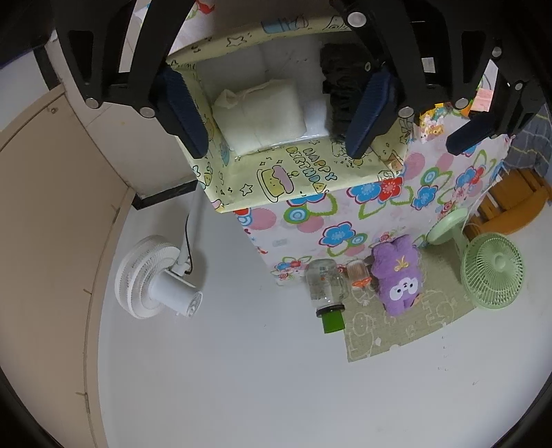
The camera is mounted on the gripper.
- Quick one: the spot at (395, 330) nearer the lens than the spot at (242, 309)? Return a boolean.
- True
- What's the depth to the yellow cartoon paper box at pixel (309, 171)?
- 21.4 centimeters.
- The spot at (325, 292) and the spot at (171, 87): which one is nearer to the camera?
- The spot at (171, 87).
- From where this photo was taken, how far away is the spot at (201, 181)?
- 17.9 centimeters.
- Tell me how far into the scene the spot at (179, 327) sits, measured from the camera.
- 63.0 centimeters.
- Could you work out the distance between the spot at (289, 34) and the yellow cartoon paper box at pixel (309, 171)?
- 13.5 centimeters.
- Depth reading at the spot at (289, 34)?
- 11.2 centimeters.
